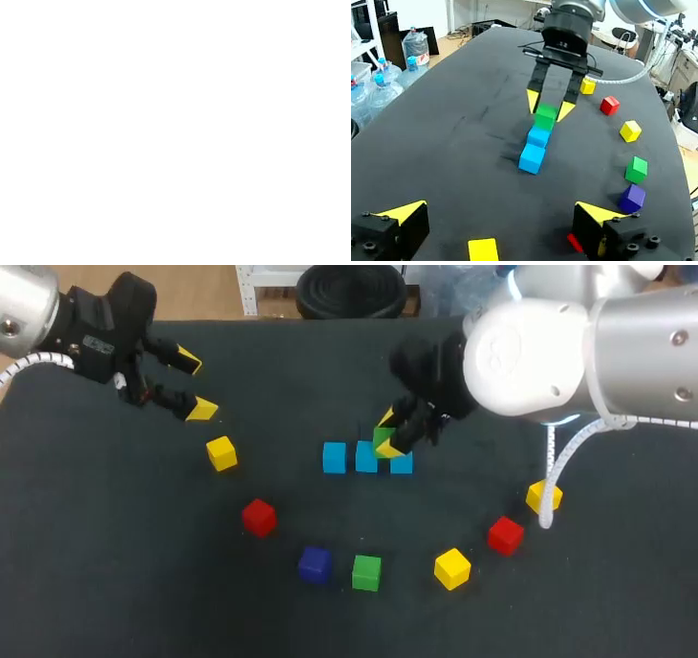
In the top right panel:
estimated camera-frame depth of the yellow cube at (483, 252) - 18.4 centimeters.
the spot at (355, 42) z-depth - 107.0 centimeters.
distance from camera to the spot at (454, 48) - 230.9 centimeters.
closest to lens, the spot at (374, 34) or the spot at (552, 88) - The spot at (552, 88).
